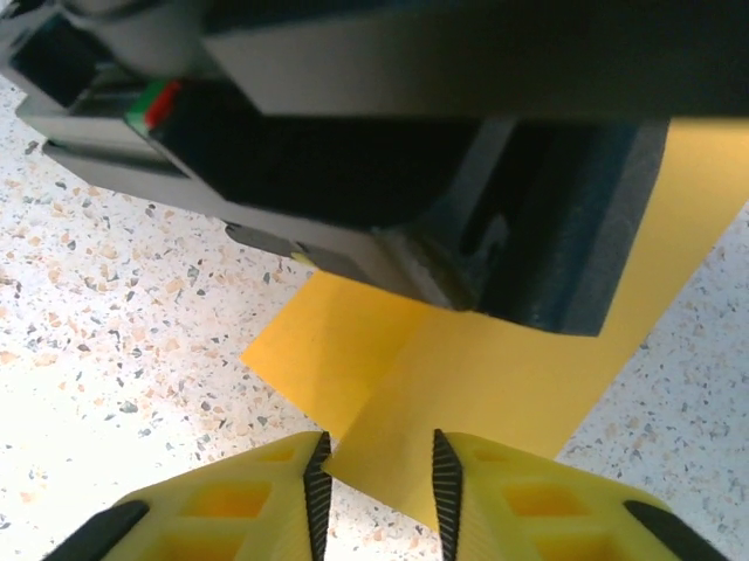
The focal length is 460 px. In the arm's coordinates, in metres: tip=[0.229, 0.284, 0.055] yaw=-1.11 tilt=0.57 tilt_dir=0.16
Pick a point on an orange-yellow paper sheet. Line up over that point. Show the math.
Orange-yellow paper sheet: at (386, 368)
Where the gripper would land: (354, 413)
Error right in the picture: about 0.010 m
Error up in the picture: about 0.013 m
Picture right, in the arm's axes = (cos(yaw), sin(yaw)) = (cos(-1.11), sin(-1.11)) = (0.445, -0.896)
Picture up, in the arm's axes = (-sin(yaw), cos(yaw)) = (0.896, 0.445)
Move = error right * picture right + error up * picture up = 0.010 * (0.445, -0.896) + 0.013 * (0.896, 0.445) = (0.016, -0.003) m
Goal = tip + move = (0.229, 0.284) + (0.016, -0.003) = (0.245, 0.281) m
Length of the move = sqrt(0.016^2 + (-0.003)^2) = 0.016 m
Lined up already (within 0.02 m)? 0.016 < 0.02, so yes
